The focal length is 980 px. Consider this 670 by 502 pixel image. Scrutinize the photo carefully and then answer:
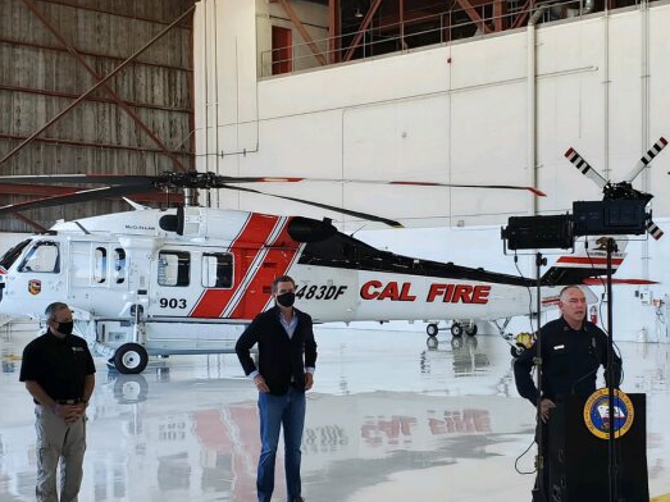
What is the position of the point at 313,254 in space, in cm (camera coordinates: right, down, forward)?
(-35, 5, 1565)

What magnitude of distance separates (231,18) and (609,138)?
44.2 feet

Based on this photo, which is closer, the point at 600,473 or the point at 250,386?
the point at 600,473

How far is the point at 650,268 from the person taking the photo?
21.9 metres

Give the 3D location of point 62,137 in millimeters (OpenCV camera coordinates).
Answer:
(-8145, -3382, 29460)

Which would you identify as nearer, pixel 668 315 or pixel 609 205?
pixel 609 205

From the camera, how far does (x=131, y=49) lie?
31.0m

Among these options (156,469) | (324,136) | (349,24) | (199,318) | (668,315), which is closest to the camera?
(156,469)

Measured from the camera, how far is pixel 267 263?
15.4 metres

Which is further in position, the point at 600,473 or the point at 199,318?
the point at 199,318

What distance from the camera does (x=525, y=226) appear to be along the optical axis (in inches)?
225

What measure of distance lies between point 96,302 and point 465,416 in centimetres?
662

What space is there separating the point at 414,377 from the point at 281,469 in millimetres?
7354

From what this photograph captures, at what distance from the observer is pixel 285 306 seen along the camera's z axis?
668 cm

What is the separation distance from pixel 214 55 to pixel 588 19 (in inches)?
506

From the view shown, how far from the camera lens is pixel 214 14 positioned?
31.2m

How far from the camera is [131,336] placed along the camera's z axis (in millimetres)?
15117

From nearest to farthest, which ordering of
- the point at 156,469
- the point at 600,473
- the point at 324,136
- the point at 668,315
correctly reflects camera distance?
1. the point at 600,473
2. the point at 156,469
3. the point at 668,315
4. the point at 324,136

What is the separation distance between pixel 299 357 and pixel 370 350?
14.5m

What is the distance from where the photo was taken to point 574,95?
23114 mm

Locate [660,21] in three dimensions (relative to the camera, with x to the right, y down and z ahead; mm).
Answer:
(7217, -5097, 21834)

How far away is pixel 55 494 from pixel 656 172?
18.3 m

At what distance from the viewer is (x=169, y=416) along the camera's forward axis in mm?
11003
